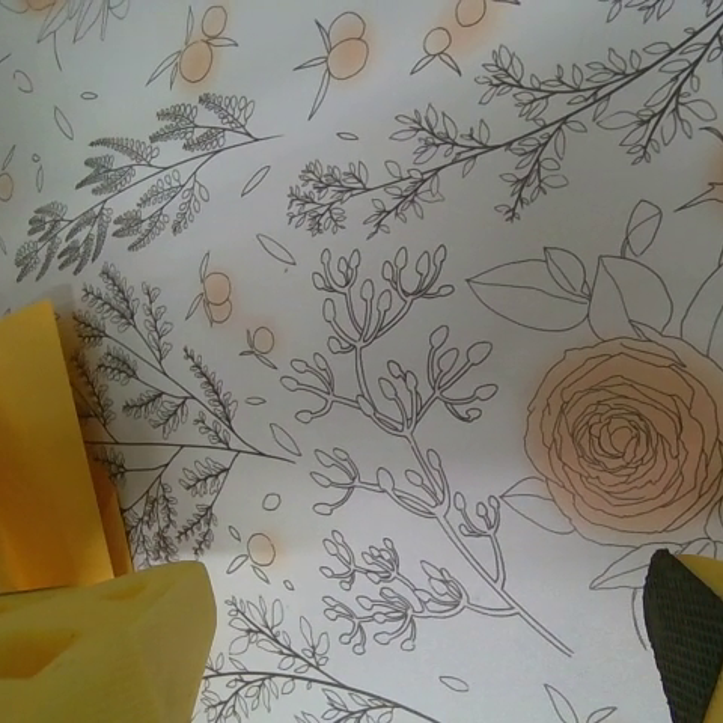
Check the distance from my fingertips to the flower-and-fern table cover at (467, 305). 0.058 m.
